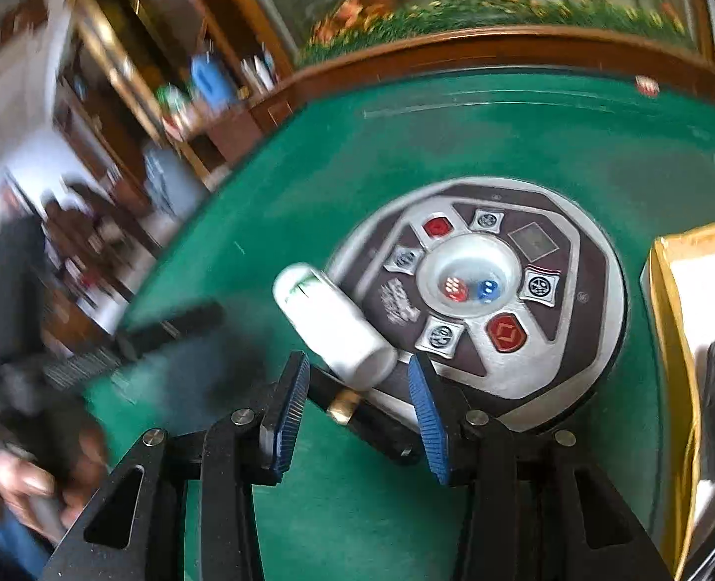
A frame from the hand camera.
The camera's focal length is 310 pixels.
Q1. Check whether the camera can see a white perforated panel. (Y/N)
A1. N

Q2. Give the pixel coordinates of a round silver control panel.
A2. (550, 376)

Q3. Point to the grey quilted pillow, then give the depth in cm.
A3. I don't see any grey quilted pillow in this image.

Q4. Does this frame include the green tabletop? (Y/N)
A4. Y

